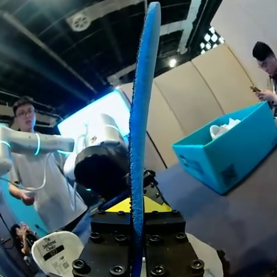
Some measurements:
- Tell me how far it is between the insole at pixel (142,129) and the spot at (116,33). I need it in metres.
- about 4.67 m
- What's nearer the camera in this picture, the spot at (105,45) or the insole at pixel (142,129)?
- the insole at pixel (142,129)
- Measured from the camera, is the spot at (72,169) farther than the spot at (192,107)? (yes/no)
- no
